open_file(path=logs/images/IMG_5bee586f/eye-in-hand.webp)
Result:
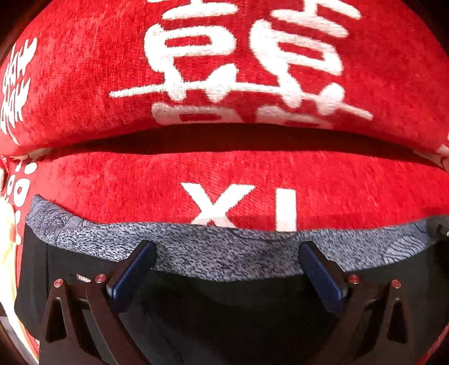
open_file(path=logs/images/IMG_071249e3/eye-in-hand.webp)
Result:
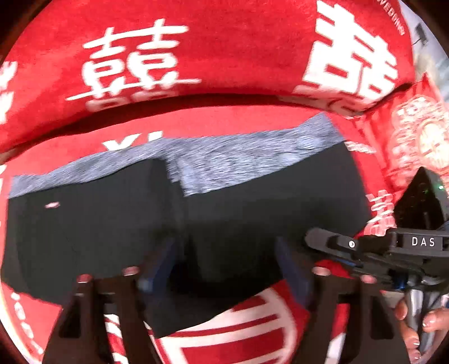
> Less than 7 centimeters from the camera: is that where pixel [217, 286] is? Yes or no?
No
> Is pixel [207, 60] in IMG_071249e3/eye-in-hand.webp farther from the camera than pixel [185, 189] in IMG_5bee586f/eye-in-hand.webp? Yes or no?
Yes
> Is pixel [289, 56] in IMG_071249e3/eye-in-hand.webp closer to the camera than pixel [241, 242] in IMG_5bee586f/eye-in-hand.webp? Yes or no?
No
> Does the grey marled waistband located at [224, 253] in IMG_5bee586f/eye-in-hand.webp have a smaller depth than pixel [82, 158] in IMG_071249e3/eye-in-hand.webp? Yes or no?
Yes
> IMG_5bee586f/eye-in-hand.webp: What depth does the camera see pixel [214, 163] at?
16 centimeters
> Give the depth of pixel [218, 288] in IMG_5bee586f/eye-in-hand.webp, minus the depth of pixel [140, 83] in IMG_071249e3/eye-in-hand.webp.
-8 centimeters
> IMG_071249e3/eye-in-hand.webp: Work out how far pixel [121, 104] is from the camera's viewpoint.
20 centimeters
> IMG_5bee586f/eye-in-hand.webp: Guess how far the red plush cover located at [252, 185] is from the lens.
15 centimeters
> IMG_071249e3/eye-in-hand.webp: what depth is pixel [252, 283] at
15 centimeters
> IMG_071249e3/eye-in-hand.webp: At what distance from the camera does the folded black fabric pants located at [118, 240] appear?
16 centimeters
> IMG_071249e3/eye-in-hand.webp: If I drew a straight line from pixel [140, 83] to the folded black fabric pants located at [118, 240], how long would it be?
20 centimeters
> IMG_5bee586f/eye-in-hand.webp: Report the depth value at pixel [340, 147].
15 centimeters
